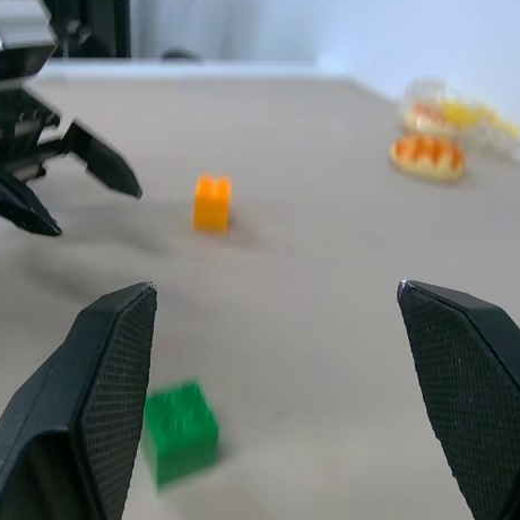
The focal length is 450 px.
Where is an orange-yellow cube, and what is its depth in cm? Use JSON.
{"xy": [213, 201], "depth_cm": 38.6}
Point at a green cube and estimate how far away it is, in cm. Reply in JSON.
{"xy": [181, 431], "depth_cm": 20.4}
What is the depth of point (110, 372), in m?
0.070
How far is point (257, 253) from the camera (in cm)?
38.4
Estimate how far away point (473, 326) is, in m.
0.074
